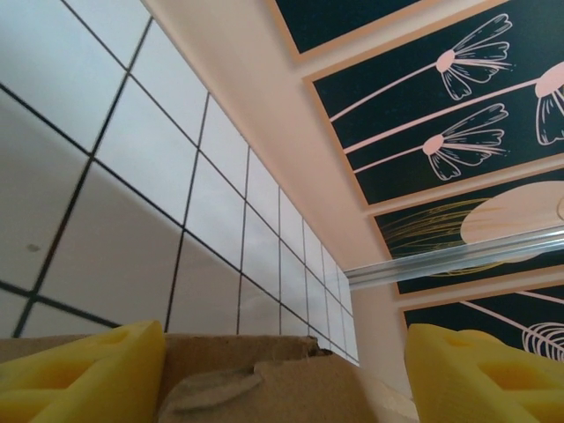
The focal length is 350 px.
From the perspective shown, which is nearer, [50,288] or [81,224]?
[50,288]

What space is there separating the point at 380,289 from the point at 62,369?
0.887 metres

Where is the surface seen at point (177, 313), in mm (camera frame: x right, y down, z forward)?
(-81, 79, 275)

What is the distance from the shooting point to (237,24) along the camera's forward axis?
15.67 inches

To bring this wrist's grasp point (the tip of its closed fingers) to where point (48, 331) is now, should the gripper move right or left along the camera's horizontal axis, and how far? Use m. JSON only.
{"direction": "left", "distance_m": 0.123}

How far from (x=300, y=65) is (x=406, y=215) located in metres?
0.410

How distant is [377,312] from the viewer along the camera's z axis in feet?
2.823

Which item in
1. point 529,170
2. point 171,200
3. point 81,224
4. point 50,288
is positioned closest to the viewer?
point 50,288

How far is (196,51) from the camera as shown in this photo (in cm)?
41.5

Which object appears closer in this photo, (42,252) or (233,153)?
(42,252)

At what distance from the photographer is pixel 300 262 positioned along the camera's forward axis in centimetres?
57.1

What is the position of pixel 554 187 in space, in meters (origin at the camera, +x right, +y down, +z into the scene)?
(0.518, -0.049, 0.651)

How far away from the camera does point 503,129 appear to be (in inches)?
21.03

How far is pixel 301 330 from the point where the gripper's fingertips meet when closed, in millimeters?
432

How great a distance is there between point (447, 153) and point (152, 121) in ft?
1.561

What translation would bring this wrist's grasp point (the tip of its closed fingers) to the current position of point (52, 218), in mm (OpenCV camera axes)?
(-133, -32, 106)

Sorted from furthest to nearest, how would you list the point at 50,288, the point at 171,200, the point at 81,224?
the point at 171,200, the point at 81,224, the point at 50,288

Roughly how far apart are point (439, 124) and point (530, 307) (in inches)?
19.33

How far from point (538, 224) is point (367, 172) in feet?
1.457

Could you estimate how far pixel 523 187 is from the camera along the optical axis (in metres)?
0.650

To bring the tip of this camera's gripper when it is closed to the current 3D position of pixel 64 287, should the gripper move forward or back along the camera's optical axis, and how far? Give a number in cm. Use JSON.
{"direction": "forward", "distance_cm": 10.2}

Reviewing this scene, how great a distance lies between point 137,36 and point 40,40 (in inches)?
4.39

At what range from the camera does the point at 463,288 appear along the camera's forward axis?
2.653ft

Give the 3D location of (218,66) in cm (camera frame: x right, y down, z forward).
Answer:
(-7.8, -18.5, 43.6)

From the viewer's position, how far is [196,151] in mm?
363

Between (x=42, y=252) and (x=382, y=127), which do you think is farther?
(x=382, y=127)

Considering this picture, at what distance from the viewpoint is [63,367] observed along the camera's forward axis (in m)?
0.072
